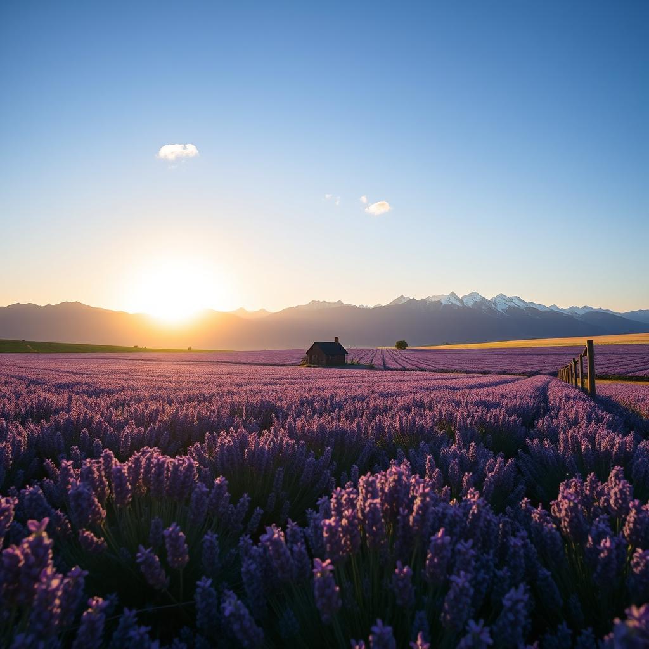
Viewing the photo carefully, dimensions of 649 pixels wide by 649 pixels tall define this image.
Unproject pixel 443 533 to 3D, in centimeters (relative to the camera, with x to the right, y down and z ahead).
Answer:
(33, 57, 112)

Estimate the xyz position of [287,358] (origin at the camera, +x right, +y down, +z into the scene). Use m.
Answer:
(-4.94, 4.52, 54.34)

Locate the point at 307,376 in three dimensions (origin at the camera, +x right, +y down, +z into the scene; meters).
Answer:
(-0.68, 2.10, 16.61)

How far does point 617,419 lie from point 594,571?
182 inches

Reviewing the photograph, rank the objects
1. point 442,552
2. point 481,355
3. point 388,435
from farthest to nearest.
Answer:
1. point 481,355
2. point 388,435
3. point 442,552

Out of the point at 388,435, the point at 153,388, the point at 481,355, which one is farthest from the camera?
the point at 481,355

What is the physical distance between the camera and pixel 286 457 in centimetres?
284

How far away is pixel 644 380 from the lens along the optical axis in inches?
887

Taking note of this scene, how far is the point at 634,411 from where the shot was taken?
682 centimetres

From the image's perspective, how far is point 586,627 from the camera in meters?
1.26

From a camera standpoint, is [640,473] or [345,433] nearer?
[640,473]

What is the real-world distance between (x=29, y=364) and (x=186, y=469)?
25.9 m

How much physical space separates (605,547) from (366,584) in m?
0.71

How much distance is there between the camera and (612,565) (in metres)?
1.20

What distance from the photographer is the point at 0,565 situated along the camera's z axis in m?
0.93

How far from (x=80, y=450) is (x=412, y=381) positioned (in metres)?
11.2

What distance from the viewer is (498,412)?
16.9 feet

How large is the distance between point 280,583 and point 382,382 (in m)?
11.7

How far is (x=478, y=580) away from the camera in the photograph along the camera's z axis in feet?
4.14

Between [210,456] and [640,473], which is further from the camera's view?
[210,456]

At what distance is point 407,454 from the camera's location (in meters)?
3.74

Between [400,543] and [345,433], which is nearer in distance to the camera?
[400,543]

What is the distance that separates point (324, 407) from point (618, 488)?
4.54m
